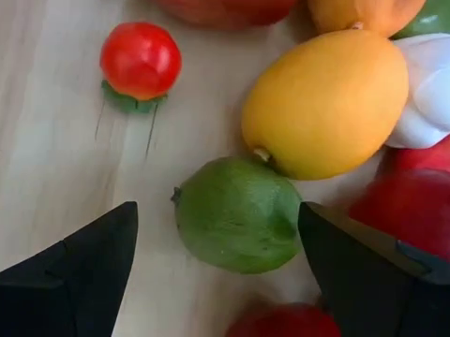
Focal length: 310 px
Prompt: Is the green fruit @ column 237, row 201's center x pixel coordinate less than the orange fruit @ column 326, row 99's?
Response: yes

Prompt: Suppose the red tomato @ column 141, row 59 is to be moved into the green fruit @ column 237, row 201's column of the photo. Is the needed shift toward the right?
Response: yes

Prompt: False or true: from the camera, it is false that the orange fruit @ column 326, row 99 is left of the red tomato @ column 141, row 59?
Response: true

